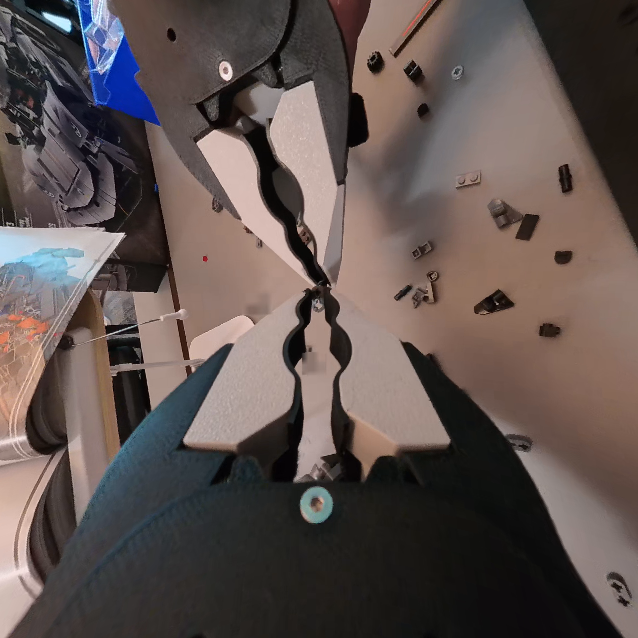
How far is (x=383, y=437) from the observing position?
6.4 centimetres

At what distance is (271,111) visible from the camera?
0.441ft

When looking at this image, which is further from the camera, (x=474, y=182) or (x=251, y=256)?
(x=251, y=256)

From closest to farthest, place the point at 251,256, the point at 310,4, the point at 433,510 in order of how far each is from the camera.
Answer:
1. the point at 433,510
2. the point at 310,4
3. the point at 251,256

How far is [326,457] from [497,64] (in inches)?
13.41

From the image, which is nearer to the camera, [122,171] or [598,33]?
[598,33]

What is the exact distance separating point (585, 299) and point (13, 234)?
48.3 cm

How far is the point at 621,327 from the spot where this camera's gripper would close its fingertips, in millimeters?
180

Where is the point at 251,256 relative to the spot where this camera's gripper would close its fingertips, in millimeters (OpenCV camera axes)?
(-87, -66, 194)

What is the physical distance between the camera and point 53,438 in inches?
7.74

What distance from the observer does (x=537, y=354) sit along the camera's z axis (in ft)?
0.595

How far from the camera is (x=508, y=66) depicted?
0.185 metres

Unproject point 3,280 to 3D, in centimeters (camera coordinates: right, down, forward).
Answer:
(-26.3, -3.2, 22.3)

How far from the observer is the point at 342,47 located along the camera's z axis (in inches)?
3.89

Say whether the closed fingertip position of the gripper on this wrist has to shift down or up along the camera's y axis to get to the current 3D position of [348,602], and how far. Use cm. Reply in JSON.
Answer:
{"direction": "down", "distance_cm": 5.7}

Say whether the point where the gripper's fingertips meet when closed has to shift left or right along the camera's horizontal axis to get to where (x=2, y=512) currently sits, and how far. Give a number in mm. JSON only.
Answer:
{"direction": "left", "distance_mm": 208}

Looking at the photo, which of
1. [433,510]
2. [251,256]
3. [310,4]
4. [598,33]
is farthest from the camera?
[251,256]

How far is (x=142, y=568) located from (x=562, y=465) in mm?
237

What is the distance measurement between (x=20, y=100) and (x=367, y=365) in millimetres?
593

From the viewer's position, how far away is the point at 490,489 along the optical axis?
55 millimetres

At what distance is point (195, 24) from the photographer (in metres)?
0.101

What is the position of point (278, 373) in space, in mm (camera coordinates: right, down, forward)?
(-12, 17, 82)

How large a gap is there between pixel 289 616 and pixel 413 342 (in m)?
0.211

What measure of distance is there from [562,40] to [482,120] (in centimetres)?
4.9

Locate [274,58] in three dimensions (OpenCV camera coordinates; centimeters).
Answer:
(-1.8, -10.4, 10.7)

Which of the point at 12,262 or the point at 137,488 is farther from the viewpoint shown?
the point at 12,262

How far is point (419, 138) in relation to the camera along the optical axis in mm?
221
